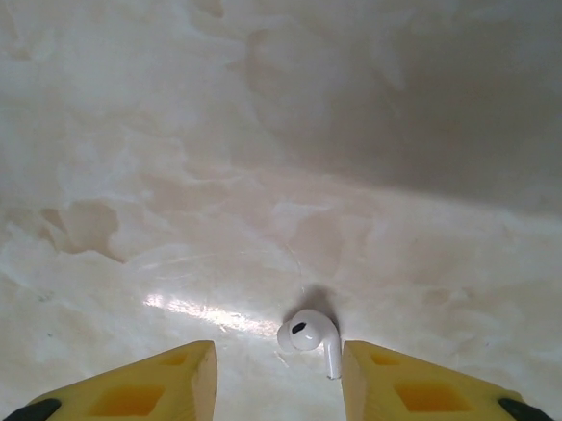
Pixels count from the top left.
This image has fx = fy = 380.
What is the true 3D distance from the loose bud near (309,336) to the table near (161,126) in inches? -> 4.0 inches.
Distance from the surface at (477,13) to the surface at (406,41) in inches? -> 0.9 inches.
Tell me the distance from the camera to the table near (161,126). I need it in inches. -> 6.0 inches.
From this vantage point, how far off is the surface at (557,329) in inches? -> 5.4 inches.
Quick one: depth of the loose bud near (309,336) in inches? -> 5.8 inches.
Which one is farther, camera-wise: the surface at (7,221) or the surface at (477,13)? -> The surface at (7,221).
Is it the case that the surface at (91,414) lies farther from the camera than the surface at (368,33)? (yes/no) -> No.
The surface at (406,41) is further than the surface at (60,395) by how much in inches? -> 2.5 inches.
